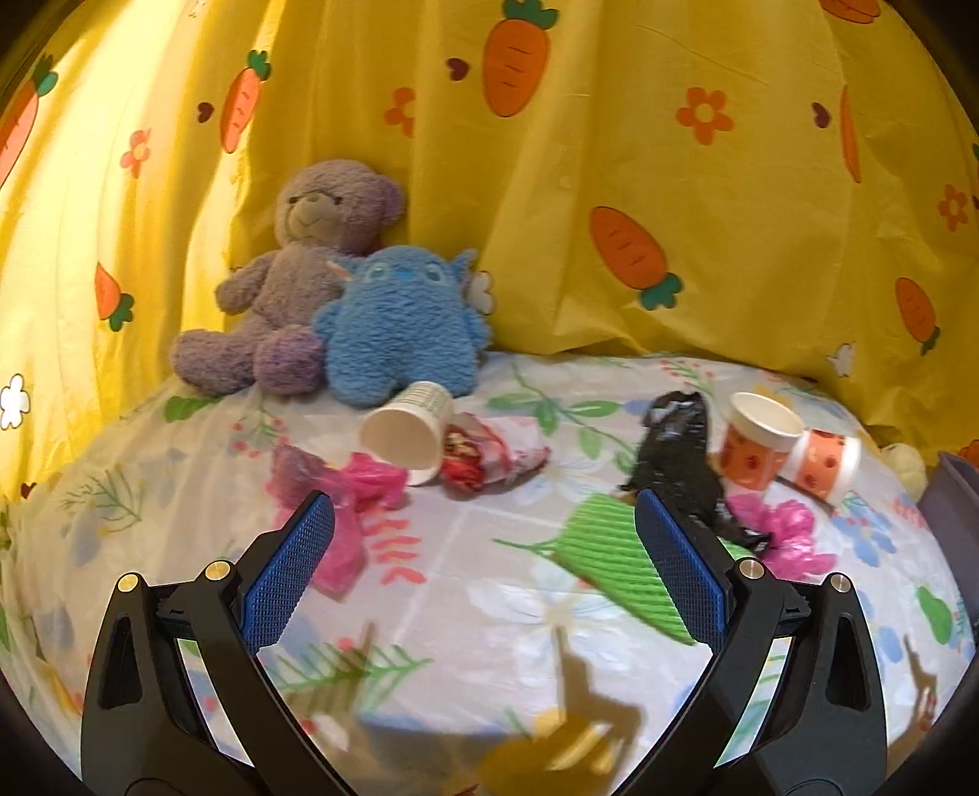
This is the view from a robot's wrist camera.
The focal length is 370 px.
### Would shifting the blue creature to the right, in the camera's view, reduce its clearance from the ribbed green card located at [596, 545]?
yes

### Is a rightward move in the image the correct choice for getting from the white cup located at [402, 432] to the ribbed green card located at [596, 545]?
yes

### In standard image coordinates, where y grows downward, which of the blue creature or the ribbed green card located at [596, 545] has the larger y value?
the ribbed green card

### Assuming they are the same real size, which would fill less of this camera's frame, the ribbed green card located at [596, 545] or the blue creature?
the blue creature

